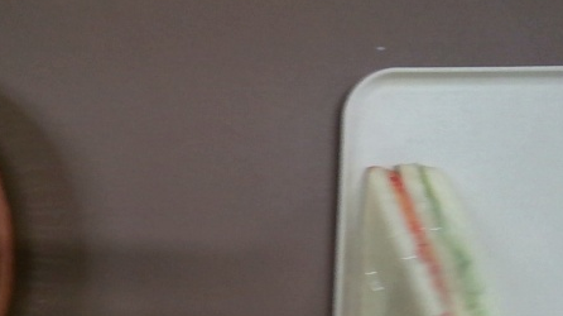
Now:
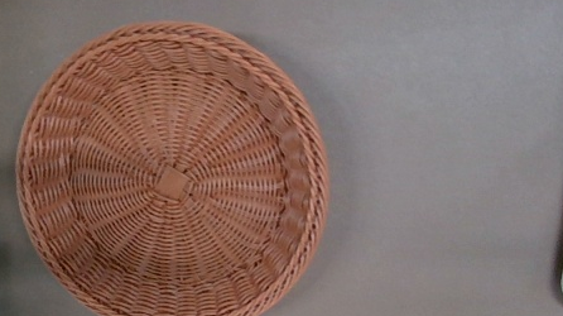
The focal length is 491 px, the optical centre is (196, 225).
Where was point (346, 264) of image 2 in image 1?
out of view
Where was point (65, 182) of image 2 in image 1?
out of view
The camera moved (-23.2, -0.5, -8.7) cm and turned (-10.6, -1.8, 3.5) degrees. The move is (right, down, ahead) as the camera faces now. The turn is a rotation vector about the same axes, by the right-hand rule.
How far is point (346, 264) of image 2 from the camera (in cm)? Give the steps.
Same point in image 1: out of view, so can't triangulate
Estimated depth: about 49.9 cm
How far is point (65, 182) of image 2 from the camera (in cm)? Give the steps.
Same point in image 1: out of view, so can't triangulate
Estimated depth: about 50.1 cm
